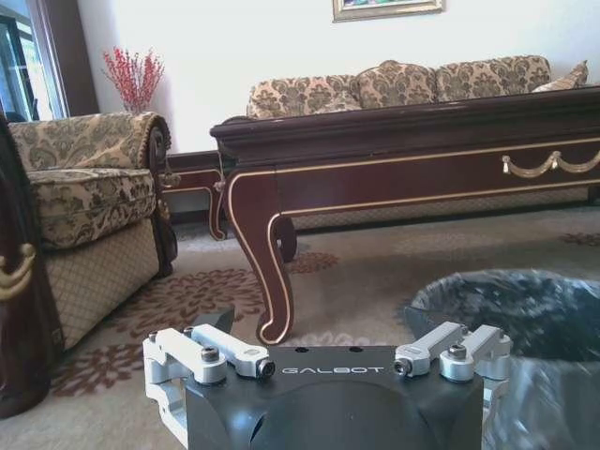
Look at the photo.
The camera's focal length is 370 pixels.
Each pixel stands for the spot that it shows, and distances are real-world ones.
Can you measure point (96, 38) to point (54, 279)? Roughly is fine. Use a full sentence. Measured in 3D, the distance from point (96, 38) to point (54, 279) is 2.5 m.
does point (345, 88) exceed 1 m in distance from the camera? yes
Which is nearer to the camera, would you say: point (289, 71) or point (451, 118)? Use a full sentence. When point (289, 71) and point (451, 118) are compared by distance to the camera, the closer is point (451, 118).
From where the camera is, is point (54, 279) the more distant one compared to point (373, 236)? no
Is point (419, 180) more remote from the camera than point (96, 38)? no
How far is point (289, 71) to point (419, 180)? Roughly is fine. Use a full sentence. The vector from point (289, 71) to point (419, 180) has a length of 2.2 m.
